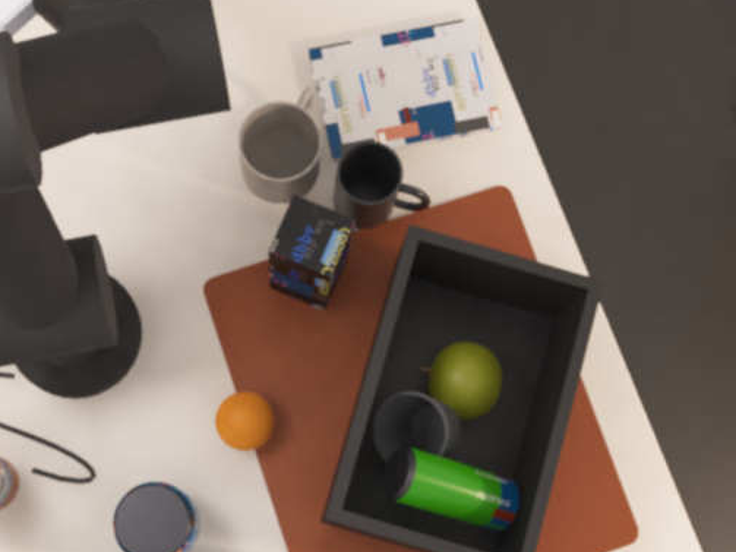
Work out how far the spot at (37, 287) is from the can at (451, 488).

43 cm

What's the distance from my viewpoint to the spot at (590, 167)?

244 cm

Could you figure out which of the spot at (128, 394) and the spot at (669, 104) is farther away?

The spot at (669, 104)

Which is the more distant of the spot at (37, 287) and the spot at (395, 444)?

The spot at (395, 444)

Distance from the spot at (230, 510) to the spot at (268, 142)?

41 cm

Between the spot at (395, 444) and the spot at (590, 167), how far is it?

125 cm

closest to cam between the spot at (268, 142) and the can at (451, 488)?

The can at (451, 488)

